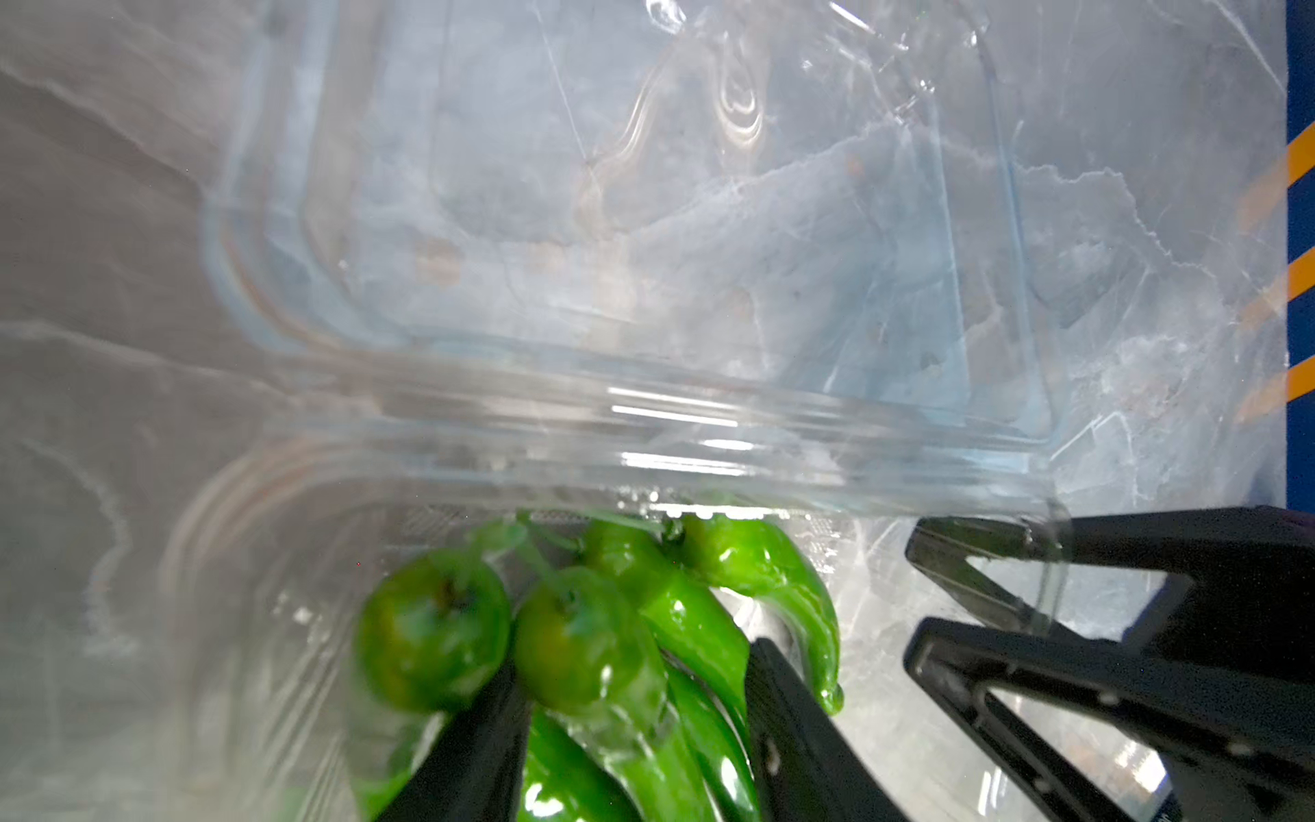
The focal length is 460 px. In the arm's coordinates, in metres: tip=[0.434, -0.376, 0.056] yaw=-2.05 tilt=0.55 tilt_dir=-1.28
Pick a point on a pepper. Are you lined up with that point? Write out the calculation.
Pepper: at (586, 655)
Spot straight below the gripper: (644, 664)
Gap right in the image ≈ -0.014 m
Gap up in the image ≈ 0.009 m
Image right, in the arm's axes = (cos(yaw), sin(yaw)) = (cos(-2.05), sin(-2.05)) = (-0.461, -0.887)
Image up, in the arm's axes = (-sin(yaw), cos(yaw)) = (0.887, -0.461)
Move = gap right × image right + gap up × image up = -0.014 × (-0.461, -0.887) + 0.009 × (0.887, -0.461) = (0.014, 0.008) m
Goal = tip + move = (0.434, -0.376) + (0.014, 0.008) = (0.448, -0.368) m
Length of the move = √(0.014² + 0.008²) = 0.016 m
Lined up (within 0.02 m)? 0.016 < 0.02, so yes
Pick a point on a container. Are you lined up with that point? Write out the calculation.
Container: at (614, 255)
Spot straight below the gripper: (644, 664)
Gap right in the image ≈ 0.007 m, after correcting for the viewing angle (in raw pixels, the point is left of the landing spot)
Gap up in the image ≈ 0.085 m
Image right, in the arm's axes = (cos(yaw), sin(yaw)) = (cos(-2.05), sin(-2.05)) = (-0.461, -0.887)
Image up, in the arm's axes = (-sin(yaw), cos(yaw)) = (0.887, -0.461)
Move = gap right × image right + gap up × image up = 0.007 × (-0.461, -0.887) + 0.085 × (0.887, -0.461) = (0.072, -0.045) m
Goal = tip + move = (0.434, -0.376) + (0.072, -0.045) = (0.506, -0.421) m
Length of the move = √(0.072² + (-0.045)²) = 0.085 m
Lined up (within 0.02 m)? 0.085 ≥ 0.02, so no
